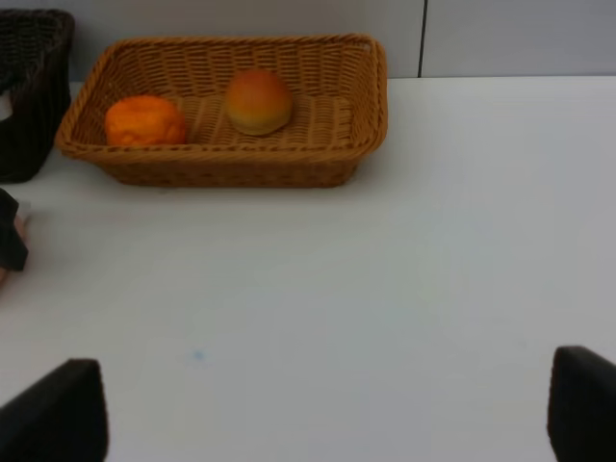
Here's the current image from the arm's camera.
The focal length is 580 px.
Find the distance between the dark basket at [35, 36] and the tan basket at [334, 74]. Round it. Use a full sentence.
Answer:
The tan basket at [334, 74] lies at a distance from the dark basket at [35, 36] of about 12 inches.
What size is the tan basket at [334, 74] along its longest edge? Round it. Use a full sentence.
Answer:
The actual length of the tan basket at [334, 74] is close to 11 inches.
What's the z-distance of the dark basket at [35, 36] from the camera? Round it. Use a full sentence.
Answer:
In camera coordinates, the dark basket at [35, 36] has a depth of 24 inches.
